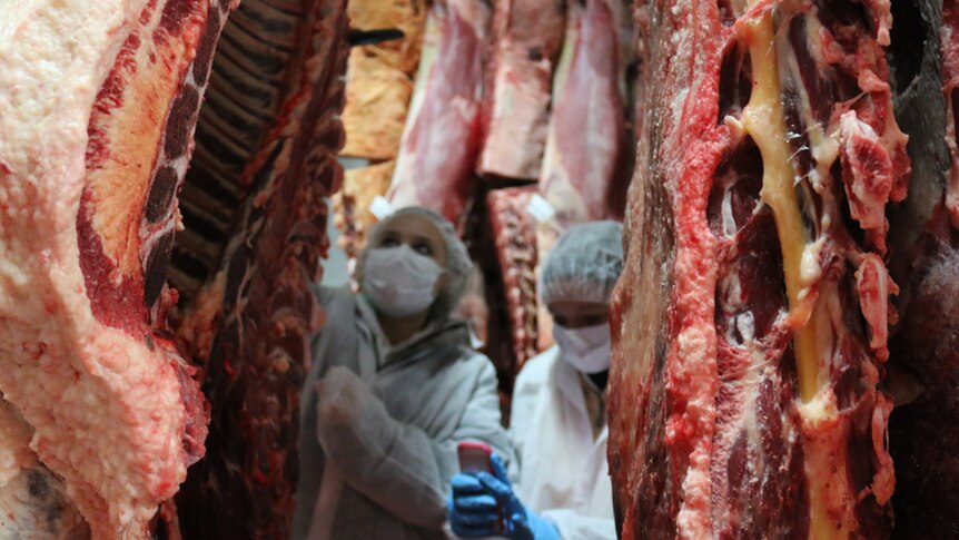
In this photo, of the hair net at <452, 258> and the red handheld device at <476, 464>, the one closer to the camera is the red handheld device.
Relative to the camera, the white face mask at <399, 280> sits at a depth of 9.8 ft.
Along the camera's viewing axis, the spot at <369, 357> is 9.5 ft out.
